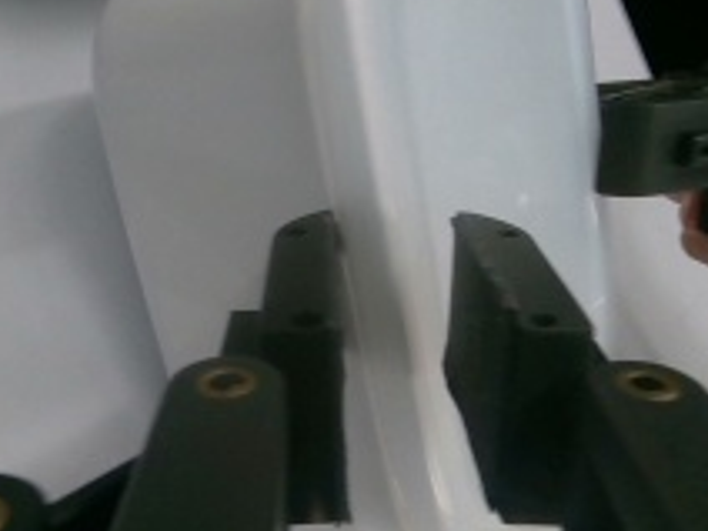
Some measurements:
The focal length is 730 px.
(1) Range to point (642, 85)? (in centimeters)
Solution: 21.2
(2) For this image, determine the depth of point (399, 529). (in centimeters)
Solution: 12.6
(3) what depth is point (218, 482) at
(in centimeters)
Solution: 6.0
